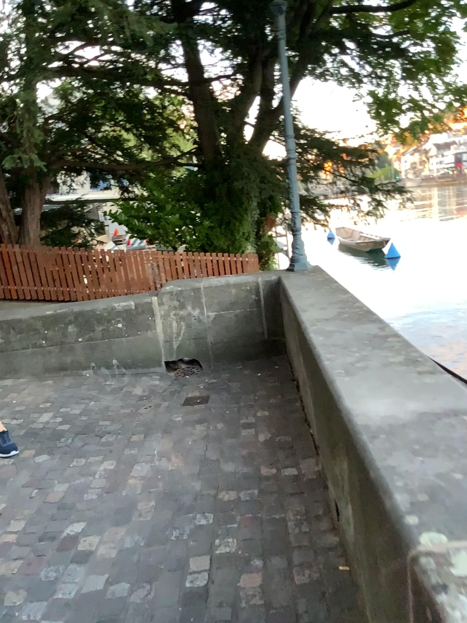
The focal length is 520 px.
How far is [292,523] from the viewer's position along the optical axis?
2.30 metres

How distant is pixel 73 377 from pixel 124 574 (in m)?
2.98

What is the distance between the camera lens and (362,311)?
3039 mm

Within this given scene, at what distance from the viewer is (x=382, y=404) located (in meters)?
1.73

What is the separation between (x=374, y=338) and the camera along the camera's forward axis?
97.0 inches

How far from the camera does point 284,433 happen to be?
3.29 meters

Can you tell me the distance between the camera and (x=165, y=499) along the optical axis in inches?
104

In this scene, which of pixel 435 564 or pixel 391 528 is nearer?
pixel 435 564

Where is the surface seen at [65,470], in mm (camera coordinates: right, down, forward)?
(-986, 975, 3061)

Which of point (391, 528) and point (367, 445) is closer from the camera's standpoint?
point (391, 528)

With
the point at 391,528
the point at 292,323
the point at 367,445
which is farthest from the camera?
the point at 292,323

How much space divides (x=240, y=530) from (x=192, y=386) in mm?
2149

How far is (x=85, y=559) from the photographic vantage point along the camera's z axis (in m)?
2.21

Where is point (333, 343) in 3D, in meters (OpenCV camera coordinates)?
(0.48, 0.18, 2.48)

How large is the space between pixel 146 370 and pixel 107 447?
166 centimetres

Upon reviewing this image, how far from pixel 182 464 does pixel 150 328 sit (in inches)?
84.3

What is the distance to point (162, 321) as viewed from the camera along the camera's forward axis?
495 centimetres

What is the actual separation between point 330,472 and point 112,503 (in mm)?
1125

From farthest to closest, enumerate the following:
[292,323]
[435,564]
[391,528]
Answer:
[292,323] → [391,528] → [435,564]

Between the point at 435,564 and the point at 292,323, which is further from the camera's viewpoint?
the point at 292,323

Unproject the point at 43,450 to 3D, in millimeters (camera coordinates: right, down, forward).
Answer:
(-1222, 942, 3354)

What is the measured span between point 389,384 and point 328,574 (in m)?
0.76

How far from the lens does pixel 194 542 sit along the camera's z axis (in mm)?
2246
